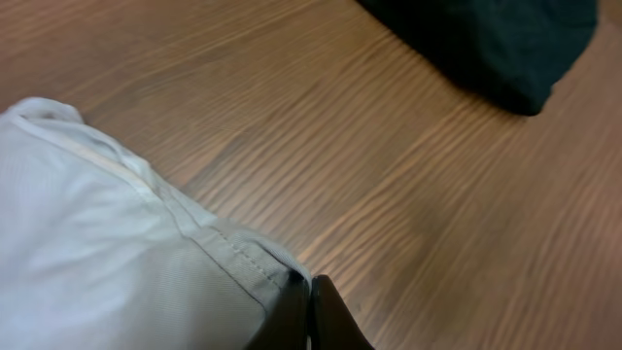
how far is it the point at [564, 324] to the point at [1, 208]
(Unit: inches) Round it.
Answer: 19 inches
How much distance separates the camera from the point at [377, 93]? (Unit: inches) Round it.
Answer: 14 inches
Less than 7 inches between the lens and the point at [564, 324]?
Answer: no
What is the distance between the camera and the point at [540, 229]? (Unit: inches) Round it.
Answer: 13 inches
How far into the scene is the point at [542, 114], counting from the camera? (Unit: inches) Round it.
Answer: 16 inches
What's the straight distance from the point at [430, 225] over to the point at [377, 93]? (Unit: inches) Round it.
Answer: 6 inches
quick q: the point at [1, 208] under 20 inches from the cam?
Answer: yes
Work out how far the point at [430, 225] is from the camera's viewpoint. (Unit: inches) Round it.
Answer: 12 inches
